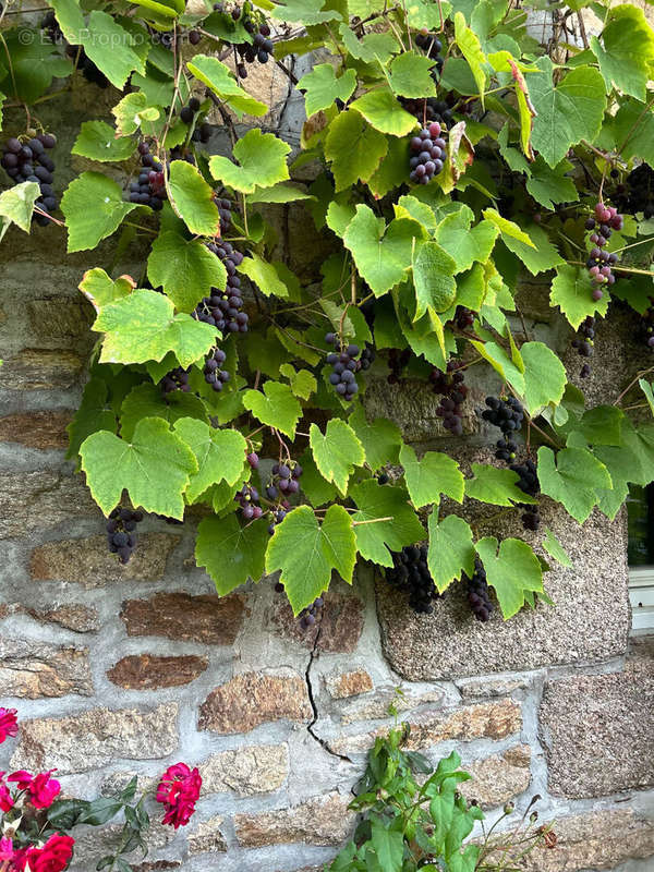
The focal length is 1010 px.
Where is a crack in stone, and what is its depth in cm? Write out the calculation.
Pixel: (315, 706)
Endpoints: (318, 627), (328, 753)
Apparent size = √((328 - 318)² + (753 - 627)²) = 126 px
Real size ≈ 17.4 cm
Distance from the camera = focal length × real size / apparent size = 1010 × 17.4 / 126 = 139.5 cm
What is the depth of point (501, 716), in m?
1.49
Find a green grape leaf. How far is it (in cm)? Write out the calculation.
Pixel: (150, 330)
Endpoints: (94, 324), (215, 339)
Apparent size = √((215 - 94)² + (339 - 324)²) = 122 px
Real size ≈ 13.0 cm
Distance from the camera = focal length × real size / apparent size = 1010 × 13.0 / 122 = 107.6 cm
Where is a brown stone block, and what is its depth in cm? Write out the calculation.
Pixel: (101, 560)
Endpoints: (29, 565), (169, 555)
Apparent size = √((169 - 29)² + (565 - 555)²) = 140 px
Real size ≈ 17.9 cm
Distance from the camera = focal length × real size / apparent size = 1010 × 17.9 / 140 = 129.1 cm
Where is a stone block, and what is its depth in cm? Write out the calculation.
Pixel: (95, 738)
Endpoints: (14, 753), (176, 727)
Apparent size = √((176 - 14)² + (753 - 727)²) = 164 px
Real size ≈ 20.7 cm
Distance from the camera = focal length × real size / apparent size = 1010 × 20.7 / 164 = 127.5 cm
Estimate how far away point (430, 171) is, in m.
1.23
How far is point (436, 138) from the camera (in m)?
1.24
